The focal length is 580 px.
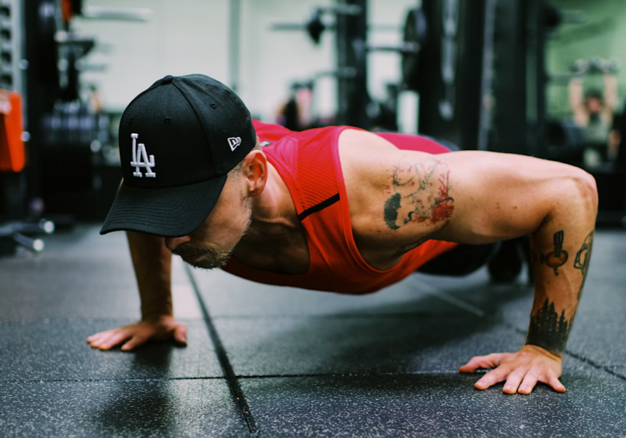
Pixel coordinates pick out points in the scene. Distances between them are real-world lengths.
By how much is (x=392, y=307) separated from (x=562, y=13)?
3.37 metres

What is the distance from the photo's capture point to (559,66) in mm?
8672

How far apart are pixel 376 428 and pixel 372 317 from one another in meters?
0.81

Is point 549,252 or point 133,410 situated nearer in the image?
point 133,410

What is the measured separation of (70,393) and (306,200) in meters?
0.53

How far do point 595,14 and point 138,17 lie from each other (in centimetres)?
663

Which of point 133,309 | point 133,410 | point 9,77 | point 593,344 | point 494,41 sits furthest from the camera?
point 494,41

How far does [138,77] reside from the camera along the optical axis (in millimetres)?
974

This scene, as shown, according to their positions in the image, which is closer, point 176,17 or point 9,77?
point 9,77

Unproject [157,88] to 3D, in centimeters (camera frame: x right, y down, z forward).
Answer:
(-24, -20, 91)

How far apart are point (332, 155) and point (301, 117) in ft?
17.7

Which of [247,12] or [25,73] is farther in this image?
[247,12]

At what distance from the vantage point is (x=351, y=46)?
17.8 feet

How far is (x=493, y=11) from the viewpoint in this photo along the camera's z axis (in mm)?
3594

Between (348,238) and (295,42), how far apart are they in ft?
24.1

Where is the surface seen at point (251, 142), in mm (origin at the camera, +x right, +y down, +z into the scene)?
(-101, -126, 956)

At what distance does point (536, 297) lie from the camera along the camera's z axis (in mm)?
1185

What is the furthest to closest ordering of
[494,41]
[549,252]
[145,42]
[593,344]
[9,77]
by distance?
[145,42] > [494,41] > [9,77] > [593,344] > [549,252]

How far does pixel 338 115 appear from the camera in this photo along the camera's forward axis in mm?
5750

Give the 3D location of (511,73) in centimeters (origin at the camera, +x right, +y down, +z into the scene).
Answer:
(126, -92, 368)

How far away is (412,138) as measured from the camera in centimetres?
137

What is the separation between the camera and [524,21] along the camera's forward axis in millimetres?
3643

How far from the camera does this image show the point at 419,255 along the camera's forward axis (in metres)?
1.30
